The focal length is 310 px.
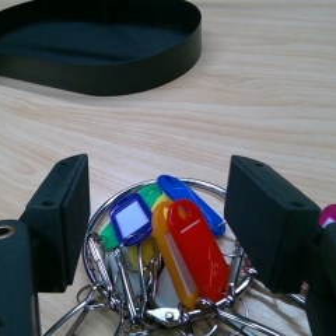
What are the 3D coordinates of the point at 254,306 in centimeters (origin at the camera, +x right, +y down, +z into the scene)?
(3.7, 5.9, 13.6)

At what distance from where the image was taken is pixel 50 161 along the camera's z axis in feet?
0.689

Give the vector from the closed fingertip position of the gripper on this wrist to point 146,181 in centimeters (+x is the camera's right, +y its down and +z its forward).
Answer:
(-1.0, 0.2, 7.4)

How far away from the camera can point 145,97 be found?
0.257m

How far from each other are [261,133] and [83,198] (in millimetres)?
155

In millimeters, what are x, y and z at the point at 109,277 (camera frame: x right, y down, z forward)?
(-27, 50, 137)

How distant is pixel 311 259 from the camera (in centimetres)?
7.5

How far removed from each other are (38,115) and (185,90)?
128 mm

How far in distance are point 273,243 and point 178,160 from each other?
125 mm

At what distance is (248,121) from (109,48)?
188mm

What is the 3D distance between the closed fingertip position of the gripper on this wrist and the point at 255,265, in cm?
4.3

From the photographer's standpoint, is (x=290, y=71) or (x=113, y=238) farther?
(x=290, y=71)

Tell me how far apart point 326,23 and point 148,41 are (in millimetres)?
178

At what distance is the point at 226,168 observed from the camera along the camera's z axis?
7.58 inches

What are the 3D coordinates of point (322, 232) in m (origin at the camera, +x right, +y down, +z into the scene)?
(0.035, 0.015, 0.074)

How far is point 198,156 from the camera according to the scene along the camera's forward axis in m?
0.202

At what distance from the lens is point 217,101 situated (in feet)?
0.797

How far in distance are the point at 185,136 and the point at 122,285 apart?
0.383ft

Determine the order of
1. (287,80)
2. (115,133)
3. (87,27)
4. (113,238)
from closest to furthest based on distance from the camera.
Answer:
(113,238) < (115,133) < (287,80) < (87,27)

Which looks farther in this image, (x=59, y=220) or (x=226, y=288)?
(x=226, y=288)

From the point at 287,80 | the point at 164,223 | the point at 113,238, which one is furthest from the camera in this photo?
the point at 287,80

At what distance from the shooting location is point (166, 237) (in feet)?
0.421

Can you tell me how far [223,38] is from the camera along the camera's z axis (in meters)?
0.318

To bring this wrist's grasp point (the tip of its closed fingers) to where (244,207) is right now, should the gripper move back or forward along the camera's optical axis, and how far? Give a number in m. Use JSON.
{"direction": "back", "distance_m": 0.018}

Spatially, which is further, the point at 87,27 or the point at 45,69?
the point at 87,27

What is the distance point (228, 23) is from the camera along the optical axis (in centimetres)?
34.4

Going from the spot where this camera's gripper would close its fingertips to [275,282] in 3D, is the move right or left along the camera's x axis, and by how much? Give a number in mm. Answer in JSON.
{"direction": "right", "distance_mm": 31}
